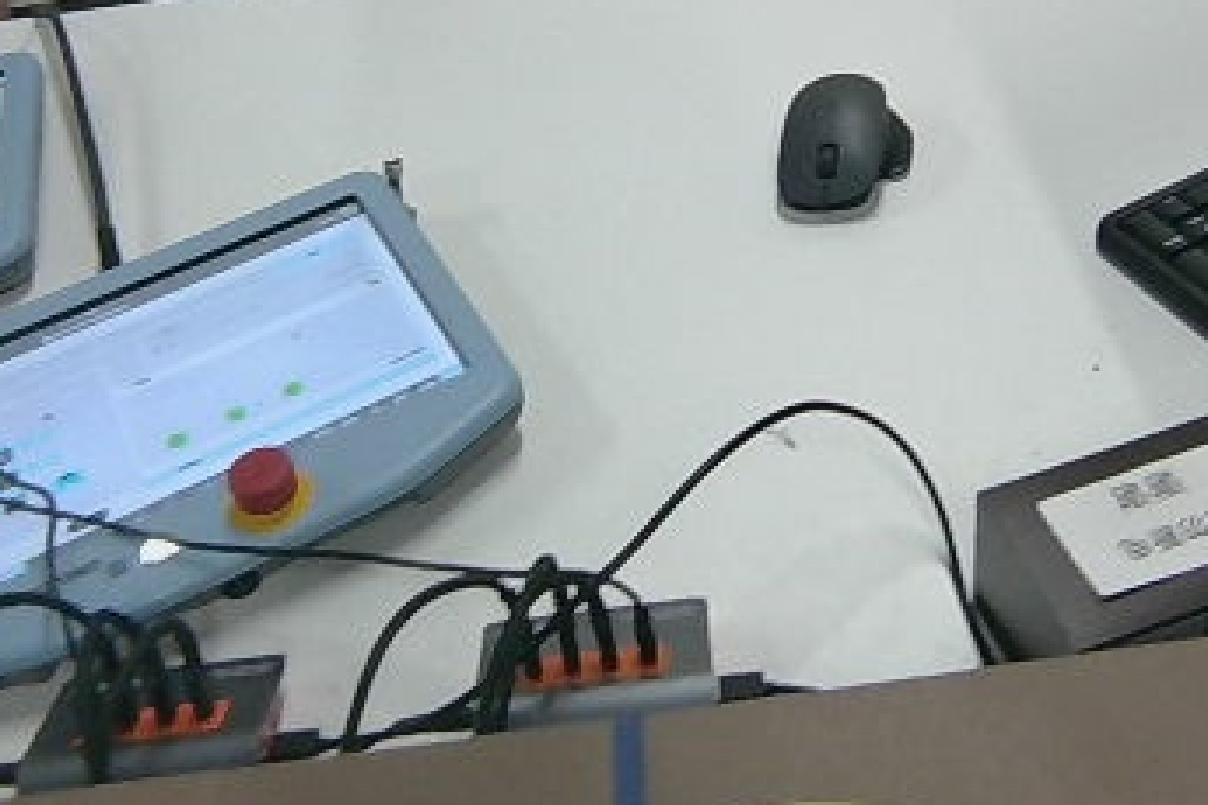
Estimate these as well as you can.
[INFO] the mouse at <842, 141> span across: 7.5 cm
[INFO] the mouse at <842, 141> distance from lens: 87.7 cm
